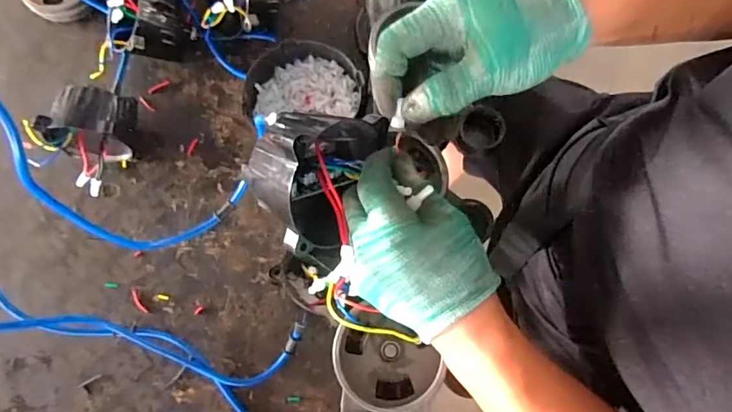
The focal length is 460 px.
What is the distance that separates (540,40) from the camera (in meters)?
0.287

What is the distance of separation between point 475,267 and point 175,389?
1.327 ft

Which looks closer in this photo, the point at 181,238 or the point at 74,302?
the point at 181,238

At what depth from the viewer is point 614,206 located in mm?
330

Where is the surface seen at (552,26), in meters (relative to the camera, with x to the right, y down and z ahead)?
(0.116, -0.111, 0.287)

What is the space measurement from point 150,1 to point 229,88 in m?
0.133

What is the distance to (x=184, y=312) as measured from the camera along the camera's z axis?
1.805 feet

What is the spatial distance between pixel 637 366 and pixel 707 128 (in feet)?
0.468

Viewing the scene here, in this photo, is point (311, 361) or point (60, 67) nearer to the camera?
point (311, 361)

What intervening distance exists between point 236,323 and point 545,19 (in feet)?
1.473

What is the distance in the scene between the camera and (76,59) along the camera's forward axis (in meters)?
0.630

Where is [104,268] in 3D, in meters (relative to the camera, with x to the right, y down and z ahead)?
(-0.318, 0.076, 0.563)

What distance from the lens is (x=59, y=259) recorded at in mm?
566

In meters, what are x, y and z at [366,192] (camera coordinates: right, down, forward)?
(0.001, -0.009, 0.306)

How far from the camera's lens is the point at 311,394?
529mm

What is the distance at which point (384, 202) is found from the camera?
0.301 m

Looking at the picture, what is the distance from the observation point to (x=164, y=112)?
1.987 ft

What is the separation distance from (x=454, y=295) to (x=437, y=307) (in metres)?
0.014

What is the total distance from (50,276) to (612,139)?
0.631m

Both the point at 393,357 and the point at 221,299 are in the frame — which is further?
the point at 221,299

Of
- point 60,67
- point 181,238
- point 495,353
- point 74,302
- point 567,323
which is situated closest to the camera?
point 495,353

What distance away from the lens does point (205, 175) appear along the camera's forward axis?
589mm

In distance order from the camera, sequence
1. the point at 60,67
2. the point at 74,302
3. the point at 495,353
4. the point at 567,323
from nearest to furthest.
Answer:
the point at 495,353
the point at 567,323
the point at 74,302
the point at 60,67
